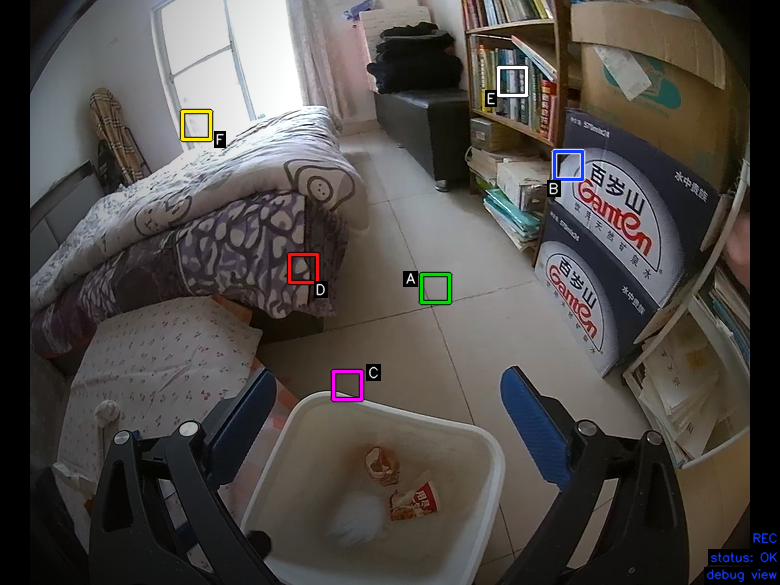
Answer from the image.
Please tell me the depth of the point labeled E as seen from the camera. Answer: 22.9 in
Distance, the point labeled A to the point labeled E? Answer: 26.7 in
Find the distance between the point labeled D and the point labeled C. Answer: 10.6 in
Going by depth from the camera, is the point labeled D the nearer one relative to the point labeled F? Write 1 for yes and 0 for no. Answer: 1
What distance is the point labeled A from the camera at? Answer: 29.1 in
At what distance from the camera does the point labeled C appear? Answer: 22.7 in
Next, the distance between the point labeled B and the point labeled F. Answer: 111.5 in
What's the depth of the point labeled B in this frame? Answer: 18.2 in
